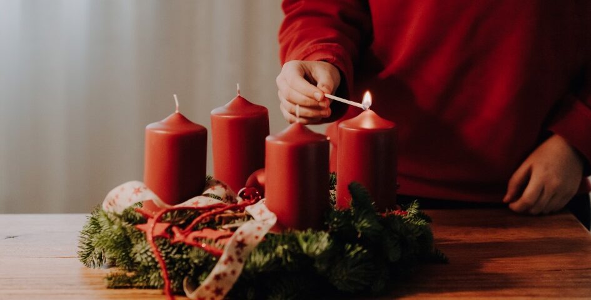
(1) Let me know whether the red pillar candle @ (368,158) exceeds 4.1 in in width.
Solution: No.
(2) distance from camera to the match stick @ (345,101)?
Solution: Around 37.9 in.
(3) The red pillar candle @ (368,158): how long?
Solution: I'd say 4.7 in.
